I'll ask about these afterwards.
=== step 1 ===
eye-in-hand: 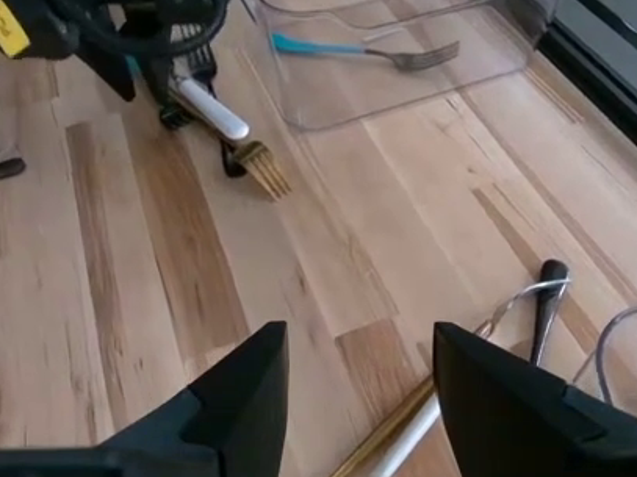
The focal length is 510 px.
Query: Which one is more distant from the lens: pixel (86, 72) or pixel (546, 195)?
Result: Pixel (86, 72) is further.
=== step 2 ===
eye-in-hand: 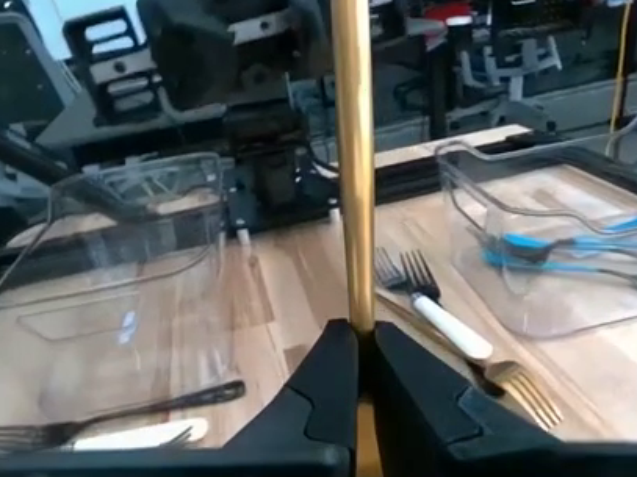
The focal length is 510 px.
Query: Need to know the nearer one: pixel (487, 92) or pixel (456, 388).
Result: Pixel (456, 388) is closest.
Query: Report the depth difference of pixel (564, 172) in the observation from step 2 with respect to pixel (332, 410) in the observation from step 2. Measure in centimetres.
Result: Pixel (564, 172) in the observation from step 2 is farther by 55.0 centimeters.
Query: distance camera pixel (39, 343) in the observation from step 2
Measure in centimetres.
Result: I'd say 32.2 centimeters.
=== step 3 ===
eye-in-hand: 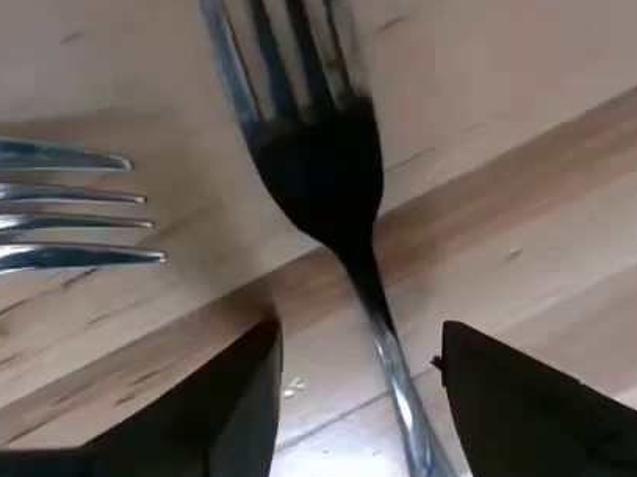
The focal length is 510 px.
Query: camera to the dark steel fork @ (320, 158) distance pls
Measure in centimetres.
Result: Around 9.2 centimeters.
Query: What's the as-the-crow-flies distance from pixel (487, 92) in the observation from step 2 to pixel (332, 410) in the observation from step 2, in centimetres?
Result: 364.4 centimeters or so.
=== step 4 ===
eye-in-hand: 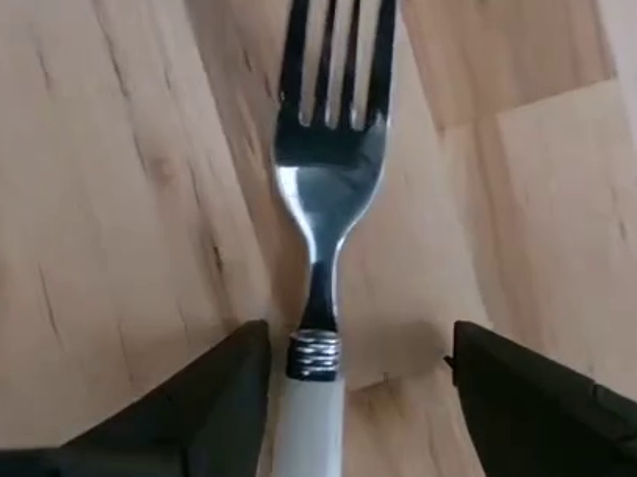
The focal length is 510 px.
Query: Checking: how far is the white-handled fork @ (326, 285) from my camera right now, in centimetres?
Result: It's roughly 11.0 centimeters from the lens.
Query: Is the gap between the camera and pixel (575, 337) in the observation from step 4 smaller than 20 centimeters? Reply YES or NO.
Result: YES.
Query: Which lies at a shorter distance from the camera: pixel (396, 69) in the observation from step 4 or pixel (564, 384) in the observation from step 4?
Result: The nearer one is pixel (564, 384) in the observation from step 4.
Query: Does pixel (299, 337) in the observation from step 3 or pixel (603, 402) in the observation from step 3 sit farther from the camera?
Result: The more distant is pixel (299, 337) in the observation from step 3.
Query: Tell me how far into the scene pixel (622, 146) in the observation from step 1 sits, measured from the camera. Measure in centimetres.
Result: 38.7 centimeters or so.
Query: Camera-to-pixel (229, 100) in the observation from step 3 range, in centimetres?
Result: Pixel (229, 100) in the observation from step 3 sits about 8.5 centimeters away.
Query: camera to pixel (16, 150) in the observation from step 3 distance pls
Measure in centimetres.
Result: 7.9 centimeters or so.
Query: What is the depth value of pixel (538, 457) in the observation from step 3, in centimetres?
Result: About 6.8 centimeters.
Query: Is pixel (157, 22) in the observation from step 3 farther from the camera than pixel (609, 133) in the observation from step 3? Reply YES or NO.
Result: NO.
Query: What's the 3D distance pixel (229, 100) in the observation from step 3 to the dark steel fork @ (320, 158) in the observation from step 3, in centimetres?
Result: approx 1.9 centimeters
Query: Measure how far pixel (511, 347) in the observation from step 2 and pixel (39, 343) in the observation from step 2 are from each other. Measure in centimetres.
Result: 31.9 centimeters or so.
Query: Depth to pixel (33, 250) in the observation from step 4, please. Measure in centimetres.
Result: 10.9 centimeters from the camera.
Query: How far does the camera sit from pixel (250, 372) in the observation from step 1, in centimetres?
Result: Maybe 7.8 centimeters.
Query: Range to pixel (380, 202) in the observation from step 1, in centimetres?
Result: Roughly 36.1 centimeters.
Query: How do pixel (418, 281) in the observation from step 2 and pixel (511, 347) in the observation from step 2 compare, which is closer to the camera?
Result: That's pixel (511, 347) in the observation from step 2.
